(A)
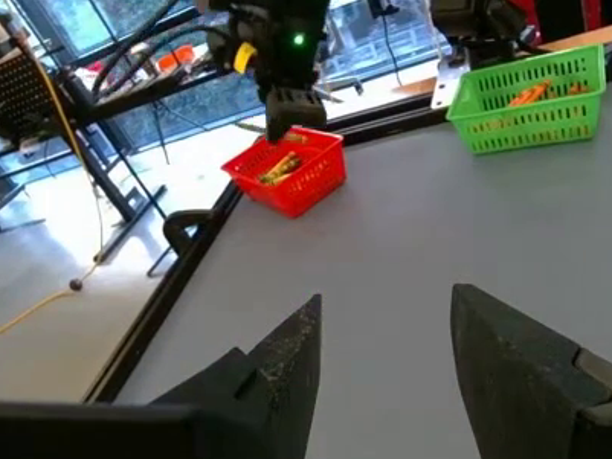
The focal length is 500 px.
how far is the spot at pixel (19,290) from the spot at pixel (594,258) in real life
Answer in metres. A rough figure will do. The segment joining the spot at pixel (594,258) and the spot at pixel (19,290) has a length of 3.3 m.
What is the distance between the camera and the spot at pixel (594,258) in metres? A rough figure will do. Along the camera's viewing axis, the spot at pixel (594,258) is 0.4 m out.
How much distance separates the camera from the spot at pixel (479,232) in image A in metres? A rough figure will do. From the lens, the spot at pixel (479,232) in image A is about 0.4 m away.
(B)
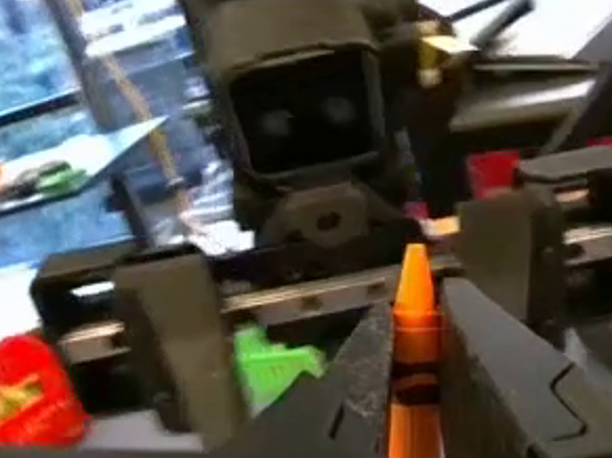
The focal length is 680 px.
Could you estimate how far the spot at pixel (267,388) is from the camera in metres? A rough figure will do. The camera is separated from the spot at pixel (267,388) by 0.5 m.
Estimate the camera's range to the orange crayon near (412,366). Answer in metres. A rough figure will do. The depth of the orange crayon near (412,366) is 0.1 m.
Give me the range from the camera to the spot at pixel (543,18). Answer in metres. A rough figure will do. The camera is separated from the spot at pixel (543,18) by 1.0 m.
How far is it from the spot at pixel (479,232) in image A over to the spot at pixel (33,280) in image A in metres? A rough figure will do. The estimated distance from the spot at pixel (33,280) in image A to the spot at pixel (479,232) in image A is 3.2 m.
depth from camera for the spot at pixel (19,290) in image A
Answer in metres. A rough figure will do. Looking through the camera, the spot at pixel (19,290) in image A is about 3.0 m away.
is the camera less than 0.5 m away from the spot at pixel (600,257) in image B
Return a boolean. true
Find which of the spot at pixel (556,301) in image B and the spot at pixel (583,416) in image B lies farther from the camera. Measured from the camera, the farther of the spot at pixel (556,301) in image B and the spot at pixel (583,416) in image B is the spot at pixel (556,301) in image B.
